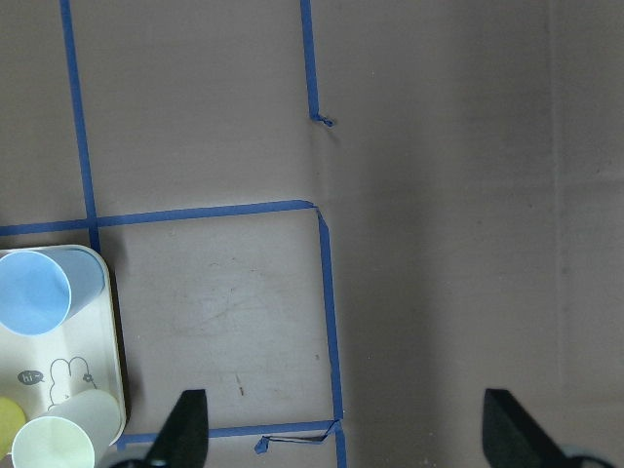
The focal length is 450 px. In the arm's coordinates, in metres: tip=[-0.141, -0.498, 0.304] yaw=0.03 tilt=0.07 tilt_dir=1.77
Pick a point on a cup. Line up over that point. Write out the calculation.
Cup: at (46, 285)
Spot straight below the gripper: (332, 276)
Gap right in the image ≈ -0.295 m
Gap up in the image ≈ 0.000 m
Image right, in the arm's axes = (cos(yaw), sin(yaw)) = (cos(0.03), sin(0.03)) = (1.000, 0.030)
Image up, in the arm's axes = (-sin(yaw), cos(yaw)) = (-0.030, 1.000)
Move = gap right × image right + gap up × image up = -0.295 × (1.000, 0.030) + 0.000 × (-0.030, 1.000) = (-0.295, -0.009) m
Target = tip + move = (-0.141, -0.498) + (-0.295, -0.009) = (-0.436, -0.507) m
Distance to move = √((-0.295)² + (-0.009)²) = 0.295 m
Lined up already (within 0.02 m)? 0.295 ≥ 0.02, so no
